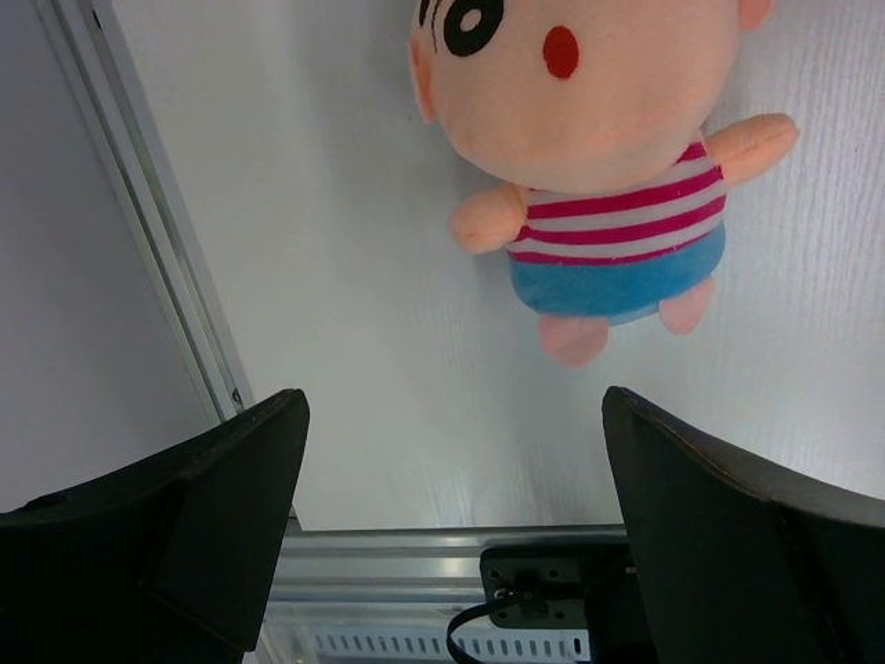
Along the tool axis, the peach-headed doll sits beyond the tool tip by 8.1 cm.
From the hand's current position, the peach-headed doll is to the right.
